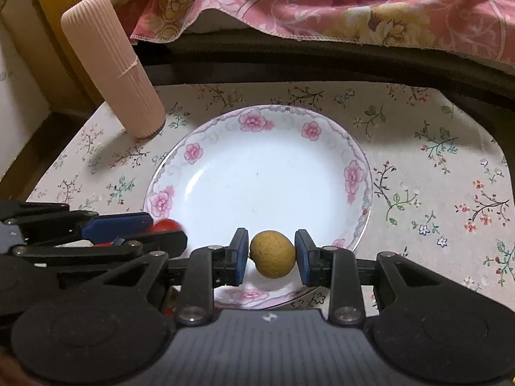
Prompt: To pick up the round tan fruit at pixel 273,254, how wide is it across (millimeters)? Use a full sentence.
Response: The breadth of the round tan fruit at pixel 273,254 is about 21 millimeters.

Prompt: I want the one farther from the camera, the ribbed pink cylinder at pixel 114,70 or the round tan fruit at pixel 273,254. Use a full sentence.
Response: Comparing the ribbed pink cylinder at pixel 114,70 with the round tan fruit at pixel 273,254, the object at greater depth is the ribbed pink cylinder.

